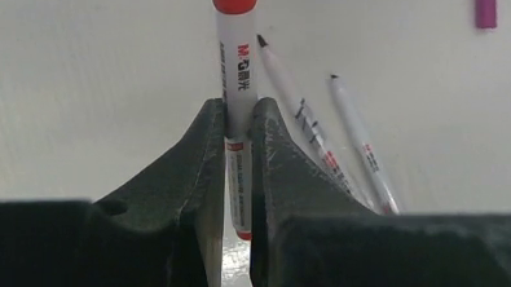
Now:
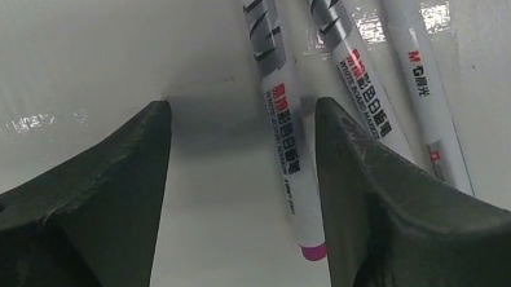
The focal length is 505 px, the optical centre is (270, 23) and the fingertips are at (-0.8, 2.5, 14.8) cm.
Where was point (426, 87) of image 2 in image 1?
[376, 166]
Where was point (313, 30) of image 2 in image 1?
[305, 142]
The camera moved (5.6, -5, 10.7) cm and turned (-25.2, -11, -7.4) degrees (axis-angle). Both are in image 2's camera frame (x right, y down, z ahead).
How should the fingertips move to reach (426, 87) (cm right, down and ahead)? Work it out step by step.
In image 1: (376, 166)
Lens distortion: small
Corrected for the turn = (376, 166) rotated by (25.2, 11, 7.4) degrees = (473, -40)
Parallax in y = -40 − 87 = -127 px
Pixels from centre = -40 − 23 = -63 px
Depth = (focal length × move down − pixels from centre × move ahead) ÷ parallax = (505 × (-5) − (-63) × 10.7) ÷ (-127) = (-2525 − (-674.1)) ÷ (-127) = -1850.9 ÷ (-127) = 14.6 cm
Right of the camera = (x − centre x) × depth ÷ focal length = (426 − 270) × 14.6 ÷ 505 = 4.5 cm
Down from the camera = (y − centre y) × depth ÷ focal length = (87 − 23) × 14.6 ÷ 505 = 1.9 cm
Offset = (right, down, depth) − fingertips = (4.5, 1.9, 14.6) − (-0.8, 2.5, 14.8) = (5.3, -0.6, -0.2) cm
Is that point where the fingertips would close? no
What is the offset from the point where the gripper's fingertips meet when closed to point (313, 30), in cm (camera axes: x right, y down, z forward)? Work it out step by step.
In image 1: (305, 142)
Lens distortion: small
Corrected for the turn = (305, 142) rotated by (25.2, 11, 7.4) degrees = (404, -73)
Parallax in y = -73 − 30 = -103 px
Pixels from centre = -73 − 23 = -96 px
Depth = (focal length × move down − pixels from centre × move ahead) ÷ parallax = (505 × (-5) − (-96) × 10.7) ÷ (-103) = (-2525 − (-1027.2)) ÷ (-103) = -1497.8 ÷ (-103) = 14.5 cm
Right of the camera = (x − centre x) × depth ÷ focal length = (313 − 270) × 14.5 ÷ 505 = 1.2 cm
Down from the camera = (y − centre y) × depth ÷ focal length = (30 − 23) × 14.5 ÷ 505 = 0.2 cm
Offset = (right, down, depth) − fingertips = (1.2, 0.2, 14.5) − (-0.8, 2.5, 14.8) = (2.0, -2.3, -0.3) cm
Is that point where the fingertips would close? no
